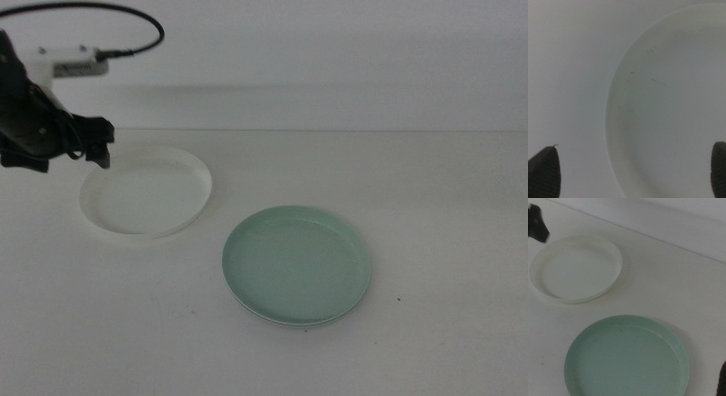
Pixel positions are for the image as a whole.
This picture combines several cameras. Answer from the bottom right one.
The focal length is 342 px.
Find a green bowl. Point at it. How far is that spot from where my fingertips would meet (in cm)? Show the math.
Where the fingertips would meet: pixel (610, 390), depth ≈ 11.9 cm
Green bowl: pixel (627, 369), depth ≈ 52.5 cm
Ahead = object depth − fingertip depth = 52.5 − 11.9 = 40.6 cm
Right of the fingertips ≈ 5.0 cm
Down from the fingertips ≈ 7.6 cm
Total distance = √(ahead² + right² + down²) = √(40.6² + 5.0² + 7.6²) = 41.6 cm
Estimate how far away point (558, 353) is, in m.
0.558
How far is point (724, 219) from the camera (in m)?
0.593
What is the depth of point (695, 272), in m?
0.656
